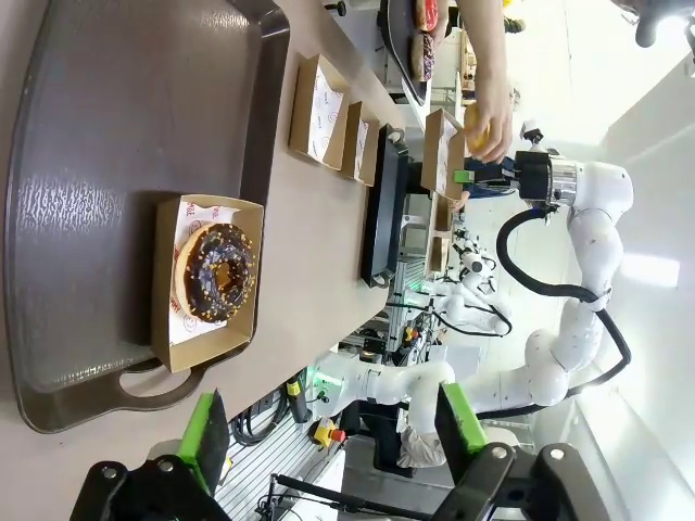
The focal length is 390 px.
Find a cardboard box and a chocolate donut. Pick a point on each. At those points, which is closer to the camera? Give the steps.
Cardboard box: pixel (445, 154), depth ≈ 64.9 cm
Chocolate donut: pixel (213, 277), depth ≈ 33.0 cm
Comparison: 33.0 < 64.9
Answer: chocolate donut
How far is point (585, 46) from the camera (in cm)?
368.7
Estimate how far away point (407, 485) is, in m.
3.788
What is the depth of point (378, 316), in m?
2.668
